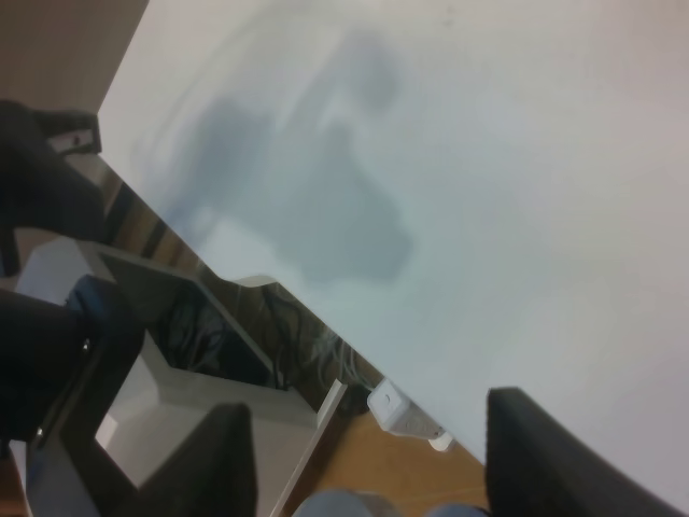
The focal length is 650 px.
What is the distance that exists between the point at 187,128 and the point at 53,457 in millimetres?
281

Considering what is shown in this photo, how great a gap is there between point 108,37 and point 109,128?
1.162 m

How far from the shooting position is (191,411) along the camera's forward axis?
1.228 metres

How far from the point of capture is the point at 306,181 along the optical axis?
1.365ft

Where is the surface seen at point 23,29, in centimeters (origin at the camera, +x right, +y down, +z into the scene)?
(-78.4, -57.3, 160.8)

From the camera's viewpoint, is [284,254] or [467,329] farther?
[284,254]

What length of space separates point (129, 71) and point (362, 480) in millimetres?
949

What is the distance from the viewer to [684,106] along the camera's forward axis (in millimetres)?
250

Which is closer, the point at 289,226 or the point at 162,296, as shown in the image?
the point at 289,226

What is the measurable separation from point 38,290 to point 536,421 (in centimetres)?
160.6

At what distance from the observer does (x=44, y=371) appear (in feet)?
1.438

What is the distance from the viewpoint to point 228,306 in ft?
5.938

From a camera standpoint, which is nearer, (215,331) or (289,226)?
(289,226)

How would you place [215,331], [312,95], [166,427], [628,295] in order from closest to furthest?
[628,295]
[312,95]
[166,427]
[215,331]

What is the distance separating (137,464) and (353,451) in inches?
17.07

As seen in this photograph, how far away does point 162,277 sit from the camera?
1942 mm

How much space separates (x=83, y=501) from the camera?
1.311 feet

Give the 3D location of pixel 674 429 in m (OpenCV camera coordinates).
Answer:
(0.112, 0.056, 0.220)

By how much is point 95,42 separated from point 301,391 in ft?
3.422

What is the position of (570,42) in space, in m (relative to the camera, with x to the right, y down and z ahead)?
(0.103, -0.100, 0.297)

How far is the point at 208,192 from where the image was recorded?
1.658 feet

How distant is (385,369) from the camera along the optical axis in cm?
32.2

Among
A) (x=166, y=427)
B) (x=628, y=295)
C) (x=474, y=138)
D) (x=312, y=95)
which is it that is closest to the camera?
(x=628, y=295)
